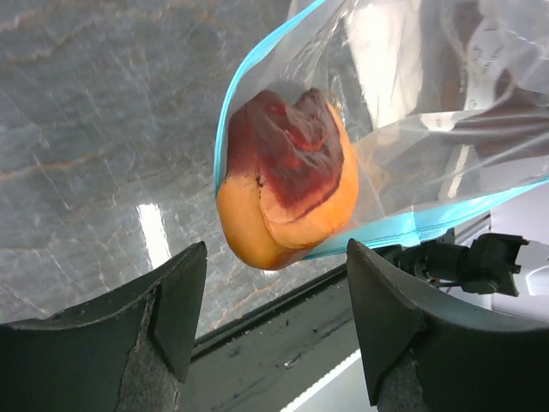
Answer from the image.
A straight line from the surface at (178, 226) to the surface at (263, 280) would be 11.8 centimeters long.
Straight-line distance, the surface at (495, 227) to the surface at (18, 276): 88.9 centimeters.
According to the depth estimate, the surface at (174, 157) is 29.9 centimeters from the camera.
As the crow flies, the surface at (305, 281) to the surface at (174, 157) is 21.8 centimeters.
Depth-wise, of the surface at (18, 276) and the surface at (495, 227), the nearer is the surface at (18, 276).
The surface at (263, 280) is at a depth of 37.2 centimeters.
